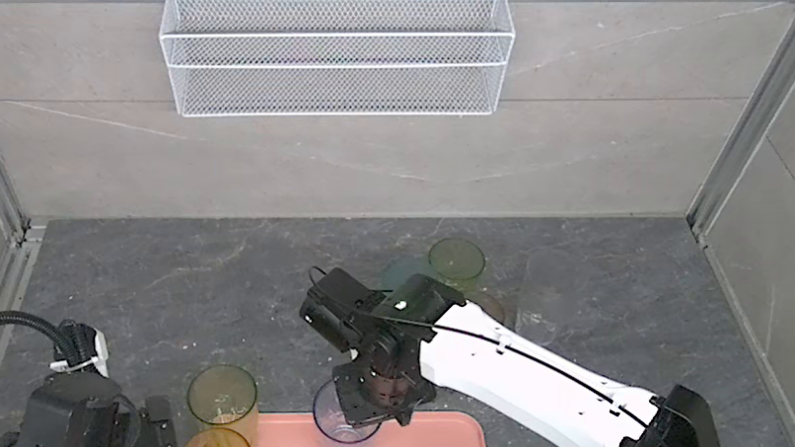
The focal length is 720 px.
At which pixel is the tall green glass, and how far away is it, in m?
(215, 389), 0.863 m
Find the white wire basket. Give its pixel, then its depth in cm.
(249, 63), 95.7 cm
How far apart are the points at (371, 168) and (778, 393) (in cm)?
71.1
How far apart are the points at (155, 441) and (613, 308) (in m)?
0.773
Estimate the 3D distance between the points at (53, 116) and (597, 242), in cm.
90.7
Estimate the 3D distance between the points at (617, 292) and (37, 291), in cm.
92.4
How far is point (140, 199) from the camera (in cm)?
124.2
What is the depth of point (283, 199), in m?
1.247
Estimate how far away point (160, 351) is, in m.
1.074
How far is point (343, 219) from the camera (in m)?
1.244
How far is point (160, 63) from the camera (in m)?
0.895
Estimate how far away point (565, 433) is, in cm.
54.1
